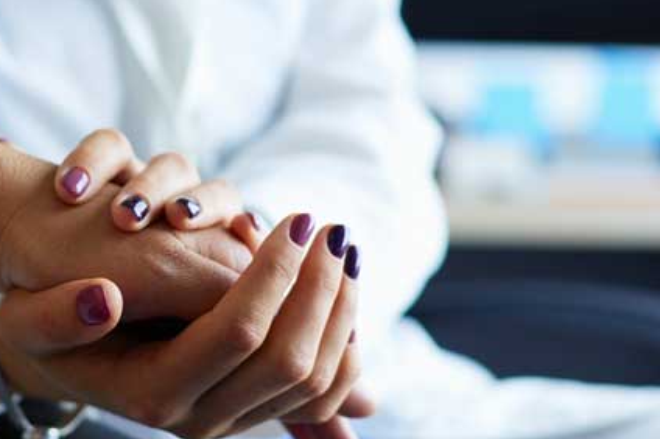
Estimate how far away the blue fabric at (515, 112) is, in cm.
204.5
